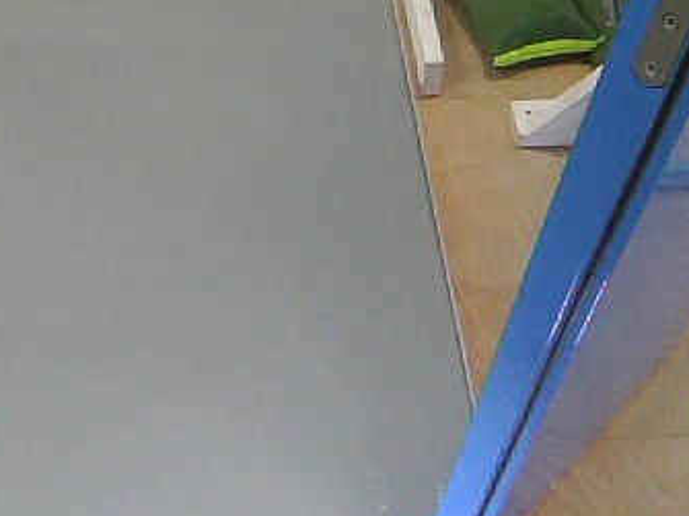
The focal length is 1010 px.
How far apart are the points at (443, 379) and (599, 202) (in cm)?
85.5
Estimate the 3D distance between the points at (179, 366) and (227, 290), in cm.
15.2
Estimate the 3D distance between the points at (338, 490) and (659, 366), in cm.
49.2
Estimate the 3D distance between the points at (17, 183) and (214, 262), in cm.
36.3
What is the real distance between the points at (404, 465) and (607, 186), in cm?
83.0
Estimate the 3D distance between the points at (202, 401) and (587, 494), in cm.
52.3
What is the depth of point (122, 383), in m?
1.429
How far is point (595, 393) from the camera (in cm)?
141.6
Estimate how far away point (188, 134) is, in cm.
174.2
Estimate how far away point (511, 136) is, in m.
1.672
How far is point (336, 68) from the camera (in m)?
1.832
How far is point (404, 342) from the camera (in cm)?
145.8
